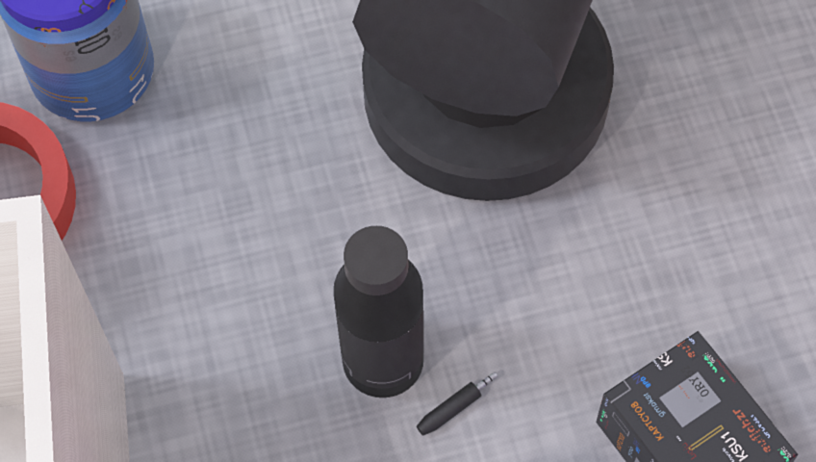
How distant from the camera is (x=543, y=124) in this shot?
0.954 meters

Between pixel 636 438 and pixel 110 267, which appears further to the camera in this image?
pixel 110 267

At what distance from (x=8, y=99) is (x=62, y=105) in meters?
0.046

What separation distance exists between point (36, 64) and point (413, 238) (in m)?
0.225

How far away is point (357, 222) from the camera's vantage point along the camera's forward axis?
96.9cm

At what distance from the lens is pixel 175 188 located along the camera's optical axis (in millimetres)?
979

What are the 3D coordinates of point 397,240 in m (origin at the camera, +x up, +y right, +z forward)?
(-0.004, -0.005, 0.813)

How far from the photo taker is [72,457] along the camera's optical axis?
733 millimetres

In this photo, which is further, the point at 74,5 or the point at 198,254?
the point at 198,254

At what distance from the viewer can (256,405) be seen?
0.925 meters

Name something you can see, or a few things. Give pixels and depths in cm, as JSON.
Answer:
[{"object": "bottle", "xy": [379, 313], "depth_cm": 82.9}]

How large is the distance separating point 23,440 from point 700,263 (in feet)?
1.230

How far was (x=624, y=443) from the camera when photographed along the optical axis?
89.2cm

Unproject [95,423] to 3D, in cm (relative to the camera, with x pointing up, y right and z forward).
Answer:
(-8.9, -14.5, 81.0)

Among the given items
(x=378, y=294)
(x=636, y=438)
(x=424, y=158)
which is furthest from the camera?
(x=424, y=158)

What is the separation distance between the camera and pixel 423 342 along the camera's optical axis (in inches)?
35.84

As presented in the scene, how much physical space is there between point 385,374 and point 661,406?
0.140 metres

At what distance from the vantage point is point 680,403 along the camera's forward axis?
0.874 m
